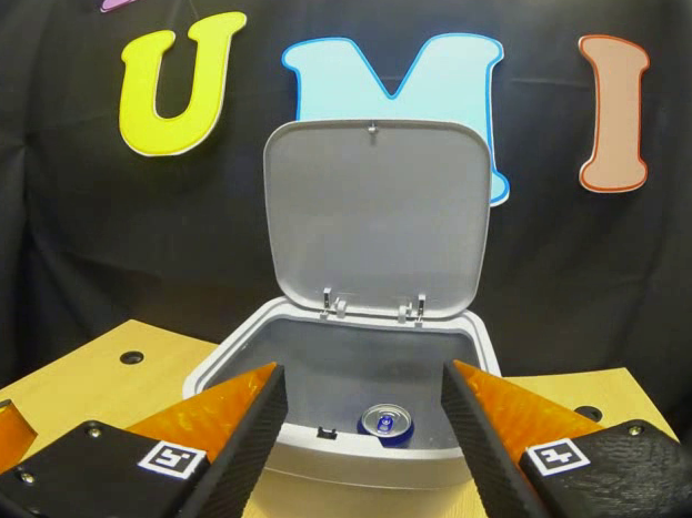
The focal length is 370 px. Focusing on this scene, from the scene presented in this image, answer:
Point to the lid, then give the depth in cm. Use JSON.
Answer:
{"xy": [377, 212], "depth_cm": 29.3}

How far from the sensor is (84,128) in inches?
22.89

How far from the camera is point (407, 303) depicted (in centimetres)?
33.1

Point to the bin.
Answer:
(342,474)

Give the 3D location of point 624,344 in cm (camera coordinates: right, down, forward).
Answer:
(55.2, 22.0, 53.1)

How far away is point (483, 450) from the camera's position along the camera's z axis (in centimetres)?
9.1

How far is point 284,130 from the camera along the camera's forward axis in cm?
26.7

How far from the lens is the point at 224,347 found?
0.860 ft

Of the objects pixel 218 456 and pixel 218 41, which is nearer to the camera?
pixel 218 456

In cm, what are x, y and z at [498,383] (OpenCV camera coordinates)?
(6.0, 5.9, 12.7)

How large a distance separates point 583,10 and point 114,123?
2.971 feet

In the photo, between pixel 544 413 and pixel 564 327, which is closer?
pixel 544 413

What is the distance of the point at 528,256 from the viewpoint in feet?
1.663

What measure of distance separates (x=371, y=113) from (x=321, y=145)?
0.232 metres

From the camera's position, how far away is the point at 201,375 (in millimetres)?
220

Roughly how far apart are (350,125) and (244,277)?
432mm

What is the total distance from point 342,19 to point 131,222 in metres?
0.590

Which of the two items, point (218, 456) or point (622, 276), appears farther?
point (622, 276)

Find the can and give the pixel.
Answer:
(384, 422)

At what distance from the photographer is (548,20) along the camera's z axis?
0.353 meters
